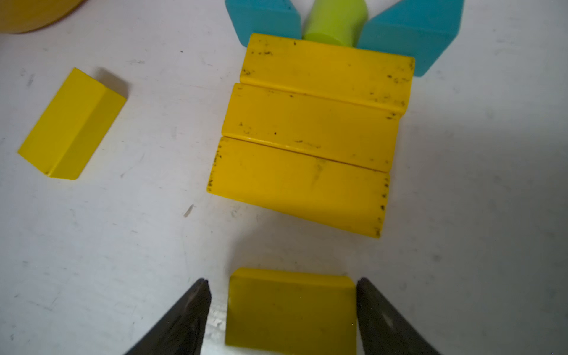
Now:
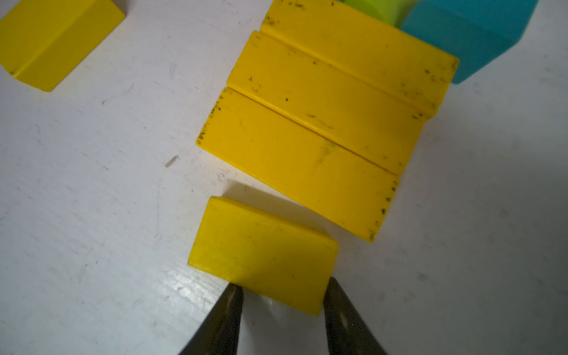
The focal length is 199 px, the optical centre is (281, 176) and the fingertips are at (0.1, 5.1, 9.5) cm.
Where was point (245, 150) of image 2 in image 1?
[250, 185]
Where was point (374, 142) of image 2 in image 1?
[359, 149]
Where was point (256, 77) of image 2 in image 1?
[245, 121]
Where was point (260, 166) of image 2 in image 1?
[265, 196]
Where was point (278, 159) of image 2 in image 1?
[280, 185]
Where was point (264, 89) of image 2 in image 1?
[254, 130]
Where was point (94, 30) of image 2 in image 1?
[104, 118]
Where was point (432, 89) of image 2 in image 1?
[398, 90]
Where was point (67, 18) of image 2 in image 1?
[83, 116]
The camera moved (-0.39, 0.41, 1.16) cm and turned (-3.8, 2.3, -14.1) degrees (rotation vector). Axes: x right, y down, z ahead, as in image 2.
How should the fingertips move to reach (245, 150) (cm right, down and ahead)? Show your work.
In image 1: (250, 185)
Lens distortion: small, but non-square pixels can throw off triangulation
Depth by eye ≈ 9.1 cm
Right of the camera = (x - centre x) · depth / focal length = (245 - 281) · 9.1 / 199 = -1.6 cm
Down from the camera = (y - centre y) · depth / focal length = (150 - 176) · 9.1 / 199 = -1.2 cm
Offset = (right, down, depth) - fingertips = (-1.6, -1.2, 9.1) - (0.1, 5.1, 9.5) = (-1.7, -6.3, -0.4) cm
Between the fingers? no
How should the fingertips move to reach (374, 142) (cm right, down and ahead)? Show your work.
In image 1: (359, 149)
Lens distortion: small
Without the rotation = (359, 149) rotated by (3.8, -2.3, 14.1) degrees = (356, 155)
Parallax in x = 356 - 374 = -18 px
Pixels from centre = 356 - 281 = 75 px
Depth = (focal length · move right - pixels from centre · move ahead) / parallax = (199 · (-0.39) - 75 · 1.16) / (-18) = (-77.61 - 87) / (-18) = -164.61 / (-18) = 9.1 cm
Right of the camera ≈ 4.3 cm
Down from the camera ≈ -1.4 cm
Offset = (right, down, depth) - fingertips = (4.3, -1.4, 9.1) - (0.1, 5.1, 9.5) = (4.2, -6.5, -0.4) cm
Between the fingers? no
